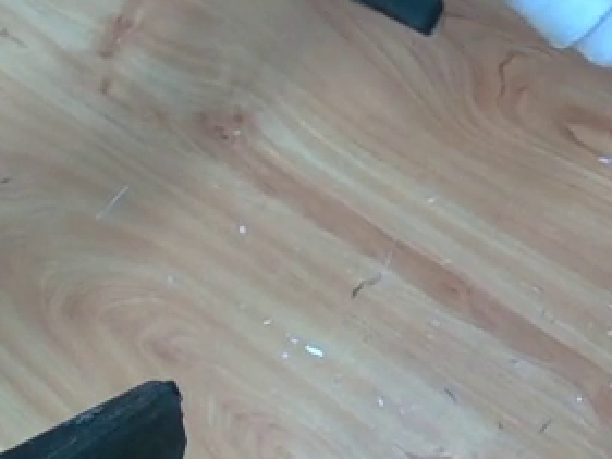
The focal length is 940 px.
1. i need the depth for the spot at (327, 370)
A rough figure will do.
~404 mm
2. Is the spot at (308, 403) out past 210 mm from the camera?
yes
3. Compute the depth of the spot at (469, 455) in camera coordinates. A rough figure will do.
~368 mm
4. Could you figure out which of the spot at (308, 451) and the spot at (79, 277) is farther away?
the spot at (79, 277)
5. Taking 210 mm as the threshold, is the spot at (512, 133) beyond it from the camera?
yes
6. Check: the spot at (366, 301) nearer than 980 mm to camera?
yes
